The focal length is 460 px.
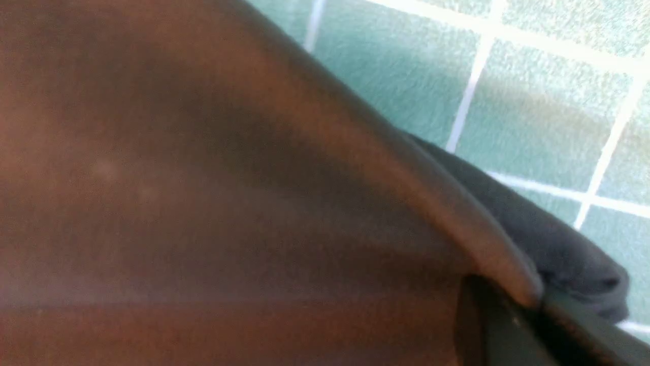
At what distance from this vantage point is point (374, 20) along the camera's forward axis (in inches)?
4.94

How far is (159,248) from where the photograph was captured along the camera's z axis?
0.14 metres

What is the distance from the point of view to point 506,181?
0.14 m

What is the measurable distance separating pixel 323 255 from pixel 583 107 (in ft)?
0.29

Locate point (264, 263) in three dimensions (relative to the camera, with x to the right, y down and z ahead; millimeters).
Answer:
(-21, 22, 141)

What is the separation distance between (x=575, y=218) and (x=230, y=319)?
113 mm

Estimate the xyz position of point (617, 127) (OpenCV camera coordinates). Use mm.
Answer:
(84, -19, 137)

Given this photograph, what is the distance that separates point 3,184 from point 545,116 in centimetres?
16.0

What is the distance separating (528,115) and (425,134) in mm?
30

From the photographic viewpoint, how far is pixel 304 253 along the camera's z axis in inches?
5.51

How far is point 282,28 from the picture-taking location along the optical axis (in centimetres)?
12.5

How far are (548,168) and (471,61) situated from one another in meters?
0.04

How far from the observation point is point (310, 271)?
14.1cm

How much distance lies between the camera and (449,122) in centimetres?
13.5

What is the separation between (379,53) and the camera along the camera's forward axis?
5.05 inches

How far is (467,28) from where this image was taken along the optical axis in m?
0.13

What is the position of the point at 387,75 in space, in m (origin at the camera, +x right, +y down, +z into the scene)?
(0.015, -0.033, 0.130)

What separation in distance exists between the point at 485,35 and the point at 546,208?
0.186ft
